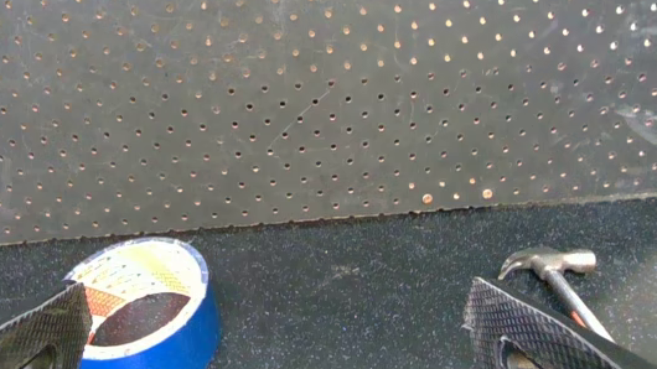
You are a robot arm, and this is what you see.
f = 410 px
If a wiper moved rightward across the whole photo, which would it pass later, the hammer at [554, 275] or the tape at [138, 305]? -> the hammer
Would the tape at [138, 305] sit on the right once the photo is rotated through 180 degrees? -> yes
